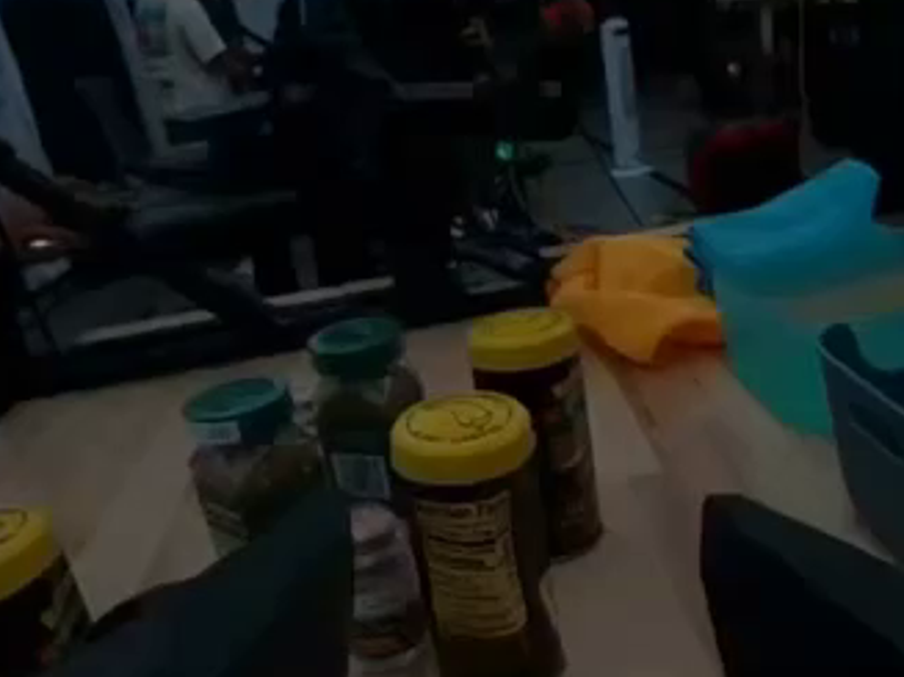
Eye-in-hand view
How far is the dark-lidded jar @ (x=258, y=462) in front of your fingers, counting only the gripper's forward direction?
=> ~23.4 centimeters.
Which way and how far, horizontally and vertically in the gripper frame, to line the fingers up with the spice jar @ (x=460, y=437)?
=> Left: 1.0 centimeters, down: 6.9 centimeters.
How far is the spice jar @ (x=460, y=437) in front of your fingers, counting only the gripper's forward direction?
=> ~17.6 centimeters.
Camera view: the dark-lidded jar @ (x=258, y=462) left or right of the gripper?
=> Left.
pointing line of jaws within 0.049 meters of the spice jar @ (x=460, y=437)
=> No.
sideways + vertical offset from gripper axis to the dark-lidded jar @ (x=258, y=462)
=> Left: 9.2 centimeters, down: 10.7 centimeters.
